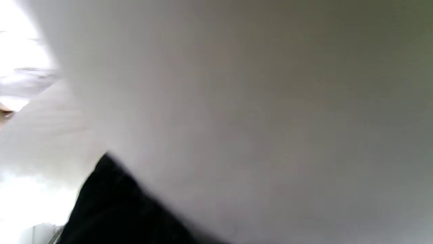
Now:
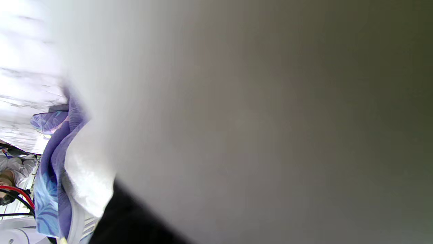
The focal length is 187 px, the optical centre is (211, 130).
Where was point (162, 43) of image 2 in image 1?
out of view
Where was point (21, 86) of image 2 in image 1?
[45, 54]
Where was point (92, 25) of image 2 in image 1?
out of view
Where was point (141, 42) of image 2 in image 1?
out of view
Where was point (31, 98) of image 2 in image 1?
[53, 65]
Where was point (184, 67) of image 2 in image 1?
out of view
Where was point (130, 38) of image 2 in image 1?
out of view
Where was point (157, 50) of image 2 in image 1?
out of view
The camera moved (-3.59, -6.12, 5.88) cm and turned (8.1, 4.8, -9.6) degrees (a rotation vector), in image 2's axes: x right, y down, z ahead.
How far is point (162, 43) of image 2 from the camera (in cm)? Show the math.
Same point in image 1: out of view, so can't triangulate
Estimated depth ≈ 8.2 cm
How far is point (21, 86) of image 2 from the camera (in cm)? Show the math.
Same point in image 1: (45, 54)
Lens distortion: small
Corrected for the turn = (45, 54) rotated by (-8.1, -4.8, 9.6) degrees = (39, 51)
Shift in y = 51 - 86 = -35 px
Pixels from centre = 51 - 130 = -79 px
Depth = (focal length × move down - pixels from centre × move ahead) / shift = (187 × (-6.12) - (-79) × 5.88) / (-35) = (-1144.44 - (-464.52)) / (-35) = -679.92 / (-35) = 19.4 cm
